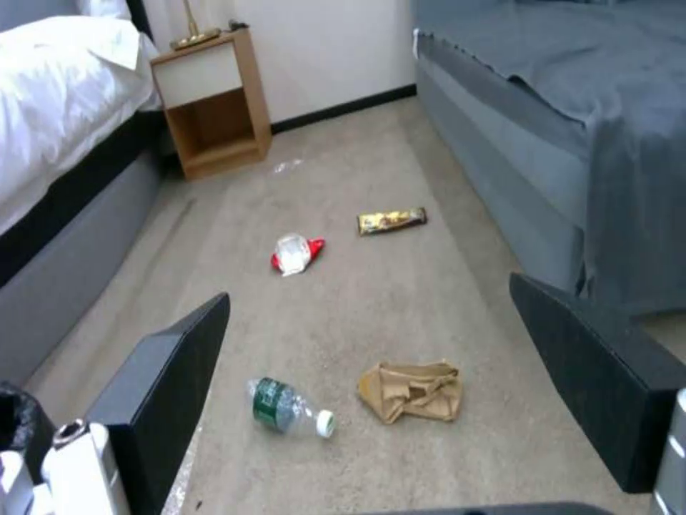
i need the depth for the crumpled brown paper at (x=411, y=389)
Estimated at 59.9 cm.
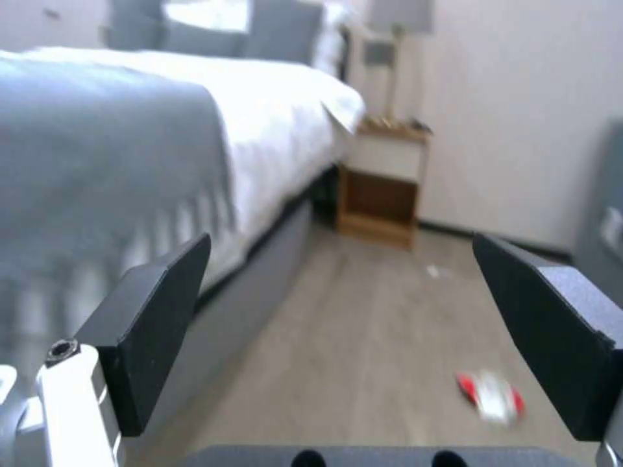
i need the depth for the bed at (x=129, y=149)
Estimated at 41.6 cm.
